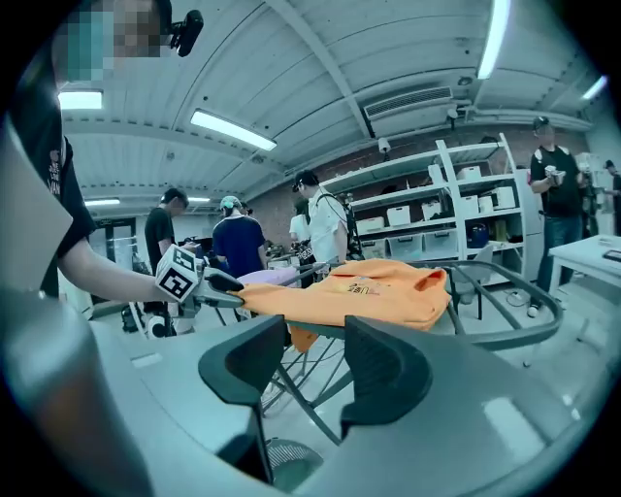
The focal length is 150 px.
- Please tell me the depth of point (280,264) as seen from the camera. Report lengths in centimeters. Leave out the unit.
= 273.4
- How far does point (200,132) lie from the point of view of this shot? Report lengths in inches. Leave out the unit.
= 60.8
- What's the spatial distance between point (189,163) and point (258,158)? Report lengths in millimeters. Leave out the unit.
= 1492
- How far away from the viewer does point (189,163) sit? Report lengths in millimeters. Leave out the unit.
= 2145
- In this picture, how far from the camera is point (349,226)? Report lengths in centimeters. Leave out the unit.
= 121.0
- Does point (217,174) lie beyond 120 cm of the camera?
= yes
